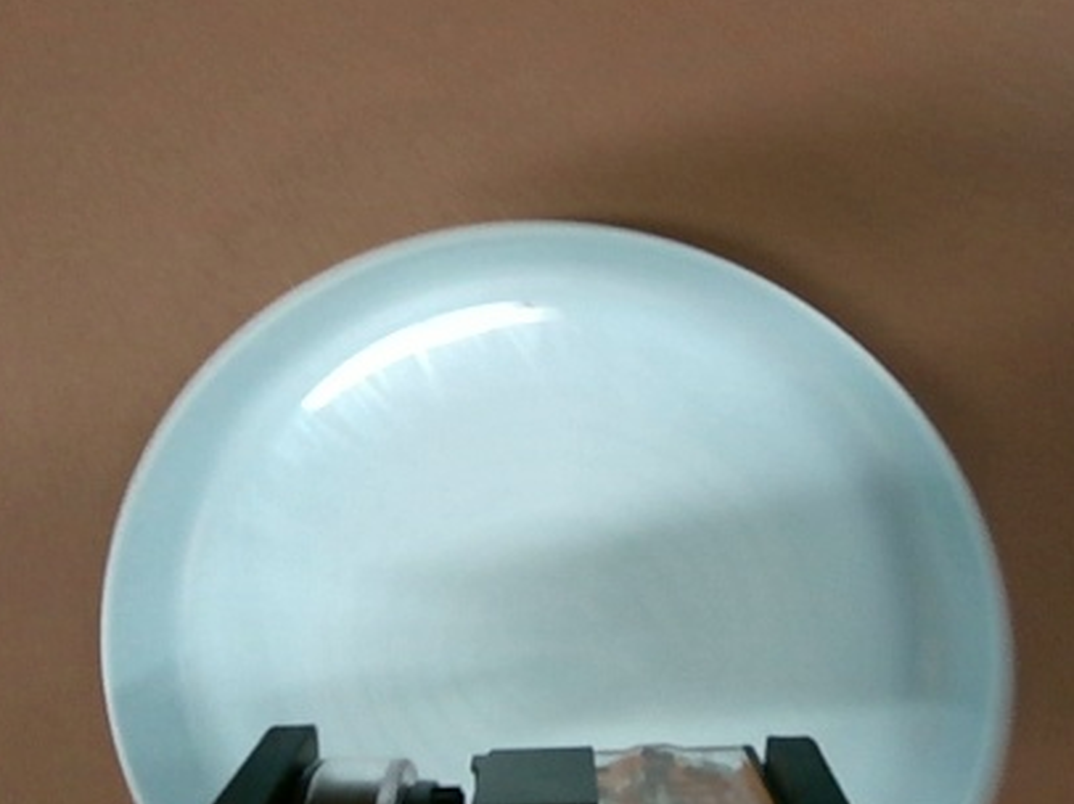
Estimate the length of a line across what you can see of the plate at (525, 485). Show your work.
Actual size: about 17.3 cm
Edges: (119, 521), (986, 542)
Size in the image = sqrt((986 - 119)^2 + (542 - 521)^2) = 867 px
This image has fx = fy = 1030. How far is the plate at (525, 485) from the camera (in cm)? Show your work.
Depth = focal length * actual size / size in the image = 1030 * 17.3 / 867 = 20.6 cm
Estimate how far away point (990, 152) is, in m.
0.205
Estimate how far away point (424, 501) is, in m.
0.218
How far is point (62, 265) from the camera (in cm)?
21.9
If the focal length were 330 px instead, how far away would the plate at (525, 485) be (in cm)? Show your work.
Depth = focal length * actual size / size in the image = 330 * 17.3 / 867 = 6.6 cm
